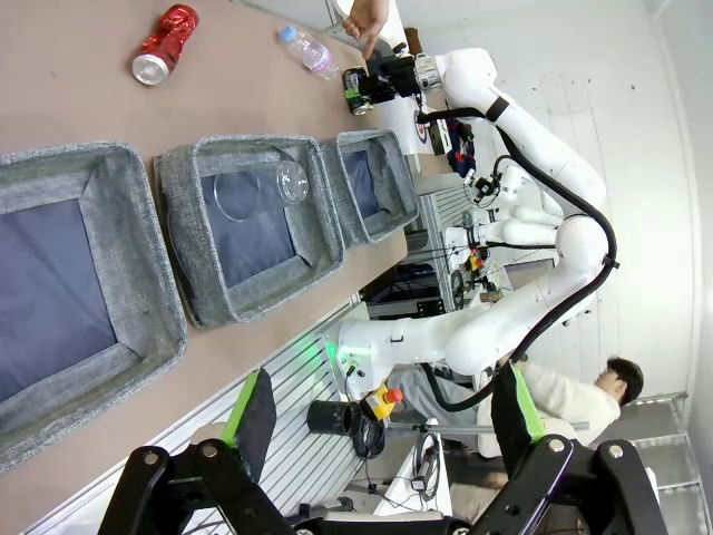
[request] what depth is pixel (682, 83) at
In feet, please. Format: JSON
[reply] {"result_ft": 7.1}
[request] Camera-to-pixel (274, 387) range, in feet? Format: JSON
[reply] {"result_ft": 2.7}
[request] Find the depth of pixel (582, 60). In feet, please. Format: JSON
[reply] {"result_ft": 8.7}
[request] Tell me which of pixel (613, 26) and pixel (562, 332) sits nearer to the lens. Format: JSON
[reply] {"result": "pixel (613, 26)"}
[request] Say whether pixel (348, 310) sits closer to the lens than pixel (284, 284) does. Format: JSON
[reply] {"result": false}
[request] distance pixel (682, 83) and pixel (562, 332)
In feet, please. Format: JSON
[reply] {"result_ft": 8.1}
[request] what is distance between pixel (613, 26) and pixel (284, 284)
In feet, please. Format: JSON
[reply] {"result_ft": 11.5}
